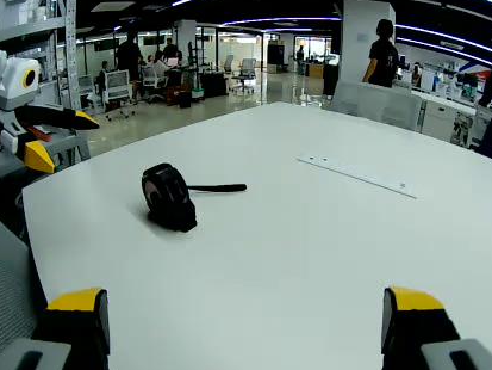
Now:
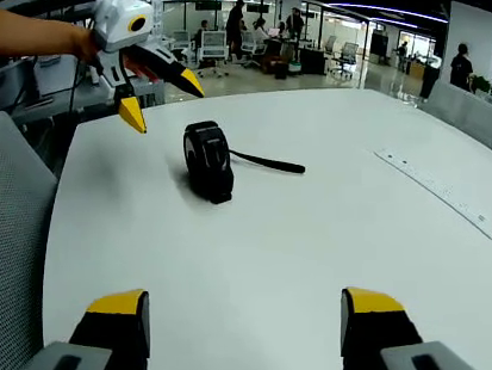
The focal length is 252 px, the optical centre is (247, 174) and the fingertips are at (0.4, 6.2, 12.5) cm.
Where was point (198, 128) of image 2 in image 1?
[157, 171]
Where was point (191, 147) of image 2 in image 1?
[153, 188]
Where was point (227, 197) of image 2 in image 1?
[193, 225]
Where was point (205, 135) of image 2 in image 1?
[165, 175]
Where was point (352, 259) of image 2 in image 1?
[314, 254]
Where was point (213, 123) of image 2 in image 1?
[167, 164]
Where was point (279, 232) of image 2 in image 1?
[245, 240]
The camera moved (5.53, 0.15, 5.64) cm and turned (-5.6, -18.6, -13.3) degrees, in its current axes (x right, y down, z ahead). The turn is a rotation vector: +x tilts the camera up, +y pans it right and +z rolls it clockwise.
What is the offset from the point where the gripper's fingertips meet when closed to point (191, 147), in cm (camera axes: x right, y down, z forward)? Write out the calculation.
Match in image 1: (153, 188)
Lens distortion: too large to triangulate
Depth by eye ~ 32.8 cm
Right of the camera = (x - centre x) * depth / focal length = (191 - 247) * 32.8 / 252 = -7.3 cm
Down from the camera = (y - centre y) * depth / focal length = (147 - 174) * 32.8 / 252 = -3.5 cm
Offset = (right, down, depth) - fingertips = (-7.3, -3.5, 32.8) - (0.4, 6.2, 12.5) = (-7.7, -9.7, 20.3) cm
Is that point where the fingertips would close? no
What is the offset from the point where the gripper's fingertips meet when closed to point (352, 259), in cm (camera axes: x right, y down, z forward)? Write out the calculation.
Match in image 1: (314, 254)
Lens distortion: too large to triangulate
Depth by eye ~ 24.8 cm
Right of the camera ~ 11.5 cm
Down from the camera ~ 9.3 cm
Offset = (right, down, depth) - fingertips = (11.5, 9.3, 24.8) - (0.4, 6.2, 12.5) = (11.1, 3.1, 12.3) cm
Is that point where the fingertips would close? no
